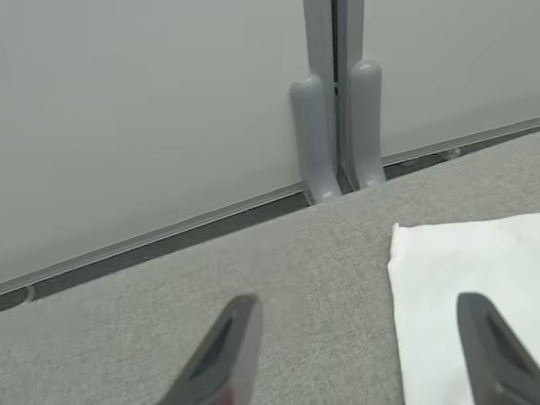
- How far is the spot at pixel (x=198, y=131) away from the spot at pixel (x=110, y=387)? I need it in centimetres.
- It comes to 39.0 cm.
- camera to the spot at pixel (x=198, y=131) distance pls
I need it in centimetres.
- Approximately 58.5 cm.
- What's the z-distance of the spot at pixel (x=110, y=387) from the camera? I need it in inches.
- The depth is 9.0 in.
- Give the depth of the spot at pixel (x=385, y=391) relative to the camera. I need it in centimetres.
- About 19.9 cm from the camera.
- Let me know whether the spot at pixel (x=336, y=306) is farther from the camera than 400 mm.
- No.
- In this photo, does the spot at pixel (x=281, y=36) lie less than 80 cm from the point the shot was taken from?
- Yes.
